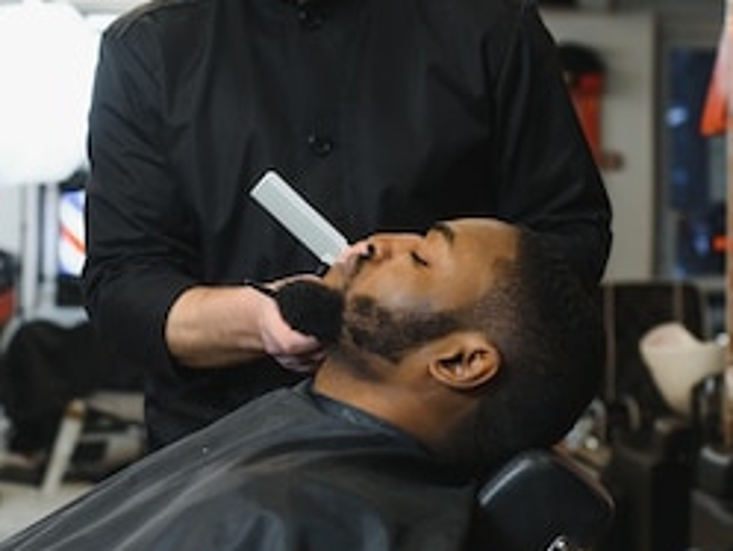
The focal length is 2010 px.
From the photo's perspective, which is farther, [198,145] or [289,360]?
[198,145]

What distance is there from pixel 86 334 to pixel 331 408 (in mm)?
5377

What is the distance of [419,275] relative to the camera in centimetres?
150

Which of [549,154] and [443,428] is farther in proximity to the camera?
[549,154]

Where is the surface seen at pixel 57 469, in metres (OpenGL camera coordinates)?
(-1.08, -0.68, -6.97)

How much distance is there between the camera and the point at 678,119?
31.6ft

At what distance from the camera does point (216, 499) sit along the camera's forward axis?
1.43 m

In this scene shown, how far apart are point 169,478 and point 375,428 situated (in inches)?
6.7

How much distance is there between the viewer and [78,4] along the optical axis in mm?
9185

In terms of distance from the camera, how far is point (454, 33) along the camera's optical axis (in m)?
1.91

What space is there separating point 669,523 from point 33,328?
3.13m

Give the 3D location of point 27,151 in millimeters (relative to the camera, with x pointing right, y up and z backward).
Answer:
(-1098, 401, -6508)

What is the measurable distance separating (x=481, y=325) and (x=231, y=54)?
560 millimetres

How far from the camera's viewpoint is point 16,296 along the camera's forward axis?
8961 millimetres

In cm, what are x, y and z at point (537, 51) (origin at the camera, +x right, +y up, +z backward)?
(16, 21, -193)

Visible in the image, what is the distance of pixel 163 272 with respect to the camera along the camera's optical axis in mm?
1901

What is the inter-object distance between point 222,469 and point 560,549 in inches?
10.3

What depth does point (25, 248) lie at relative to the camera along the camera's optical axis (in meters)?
9.19

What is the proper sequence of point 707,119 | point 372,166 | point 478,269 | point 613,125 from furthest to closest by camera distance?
point 613,125
point 707,119
point 372,166
point 478,269

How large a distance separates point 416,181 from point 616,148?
25.5ft

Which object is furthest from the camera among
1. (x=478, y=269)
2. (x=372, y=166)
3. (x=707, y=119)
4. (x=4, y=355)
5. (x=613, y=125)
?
(x=613, y=125)

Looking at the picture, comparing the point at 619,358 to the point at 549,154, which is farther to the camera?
the point at 619,358

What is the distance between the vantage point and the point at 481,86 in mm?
1901
